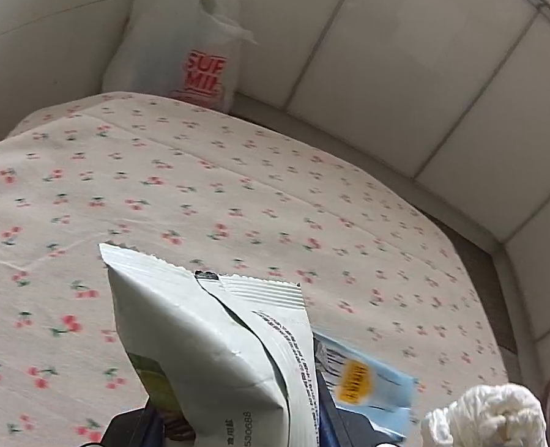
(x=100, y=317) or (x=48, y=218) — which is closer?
(x=100, y=317)

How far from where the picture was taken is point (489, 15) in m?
0.695

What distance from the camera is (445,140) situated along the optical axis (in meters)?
0.931

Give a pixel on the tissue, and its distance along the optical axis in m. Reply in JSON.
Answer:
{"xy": [486, 424], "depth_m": 0.115}

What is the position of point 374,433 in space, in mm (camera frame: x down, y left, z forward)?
(53, -27, 84)

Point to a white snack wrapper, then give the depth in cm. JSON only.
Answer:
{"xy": [222, 375], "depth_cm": 7.9}

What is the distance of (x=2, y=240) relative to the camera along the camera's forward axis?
0.710 feet

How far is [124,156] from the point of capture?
329 mm

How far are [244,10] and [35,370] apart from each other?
0.872 metres

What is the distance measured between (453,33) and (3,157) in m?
0.912

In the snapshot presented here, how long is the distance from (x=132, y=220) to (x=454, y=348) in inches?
12.78

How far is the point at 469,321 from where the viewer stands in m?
0.380

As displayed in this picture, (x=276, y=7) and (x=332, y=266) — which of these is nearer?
(x=332, y=266)

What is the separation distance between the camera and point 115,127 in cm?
35.2

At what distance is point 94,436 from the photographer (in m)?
0.161

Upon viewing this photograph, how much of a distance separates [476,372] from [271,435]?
0.345m

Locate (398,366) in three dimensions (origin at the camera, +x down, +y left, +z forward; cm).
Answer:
(11.6, -10.6, 28.8)

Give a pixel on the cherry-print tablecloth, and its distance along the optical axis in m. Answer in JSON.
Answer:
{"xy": [2, 265], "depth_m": 0.203}

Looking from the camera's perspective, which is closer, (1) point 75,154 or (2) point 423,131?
(1) point 75,154

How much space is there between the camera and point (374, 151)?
1002mm
